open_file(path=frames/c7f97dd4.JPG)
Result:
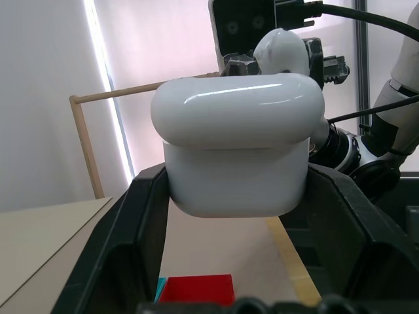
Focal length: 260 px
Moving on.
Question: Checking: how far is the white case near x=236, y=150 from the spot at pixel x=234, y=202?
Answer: 0.020 m

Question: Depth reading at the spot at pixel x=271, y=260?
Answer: 0.336 m

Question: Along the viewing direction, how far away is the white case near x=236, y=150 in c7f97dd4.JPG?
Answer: 0.086 m

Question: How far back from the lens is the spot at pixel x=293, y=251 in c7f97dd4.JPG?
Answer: 0.347 m

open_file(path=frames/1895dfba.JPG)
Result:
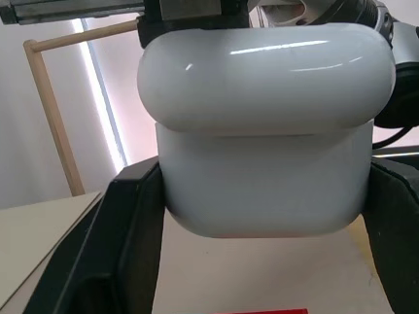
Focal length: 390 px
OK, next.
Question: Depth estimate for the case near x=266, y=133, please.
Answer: 0.081 m

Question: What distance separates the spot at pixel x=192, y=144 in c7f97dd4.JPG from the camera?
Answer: 0.081 m

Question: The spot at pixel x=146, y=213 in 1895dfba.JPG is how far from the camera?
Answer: 0.081 m

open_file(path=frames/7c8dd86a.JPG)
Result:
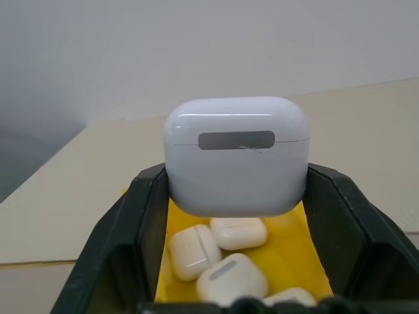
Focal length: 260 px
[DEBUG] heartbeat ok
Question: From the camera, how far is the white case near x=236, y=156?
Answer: 0.082 m

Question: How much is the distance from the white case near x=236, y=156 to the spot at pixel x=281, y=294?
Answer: 0.146 m

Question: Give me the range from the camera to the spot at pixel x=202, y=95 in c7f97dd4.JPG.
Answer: 0.075 m

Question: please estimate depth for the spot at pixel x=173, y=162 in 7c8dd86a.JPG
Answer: 0.086 m

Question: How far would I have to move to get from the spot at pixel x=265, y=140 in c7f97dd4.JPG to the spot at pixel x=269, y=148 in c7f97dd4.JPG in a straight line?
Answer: 0.009 m

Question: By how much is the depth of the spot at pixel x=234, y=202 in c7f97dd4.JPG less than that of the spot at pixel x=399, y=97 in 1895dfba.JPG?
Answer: 0.203 m

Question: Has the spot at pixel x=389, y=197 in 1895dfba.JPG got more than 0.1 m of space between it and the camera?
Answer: No

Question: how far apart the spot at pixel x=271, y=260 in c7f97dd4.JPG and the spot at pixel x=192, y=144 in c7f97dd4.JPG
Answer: 0.304 m

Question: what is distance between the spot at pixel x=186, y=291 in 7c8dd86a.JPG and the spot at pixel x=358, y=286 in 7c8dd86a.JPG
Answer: 0.173 m

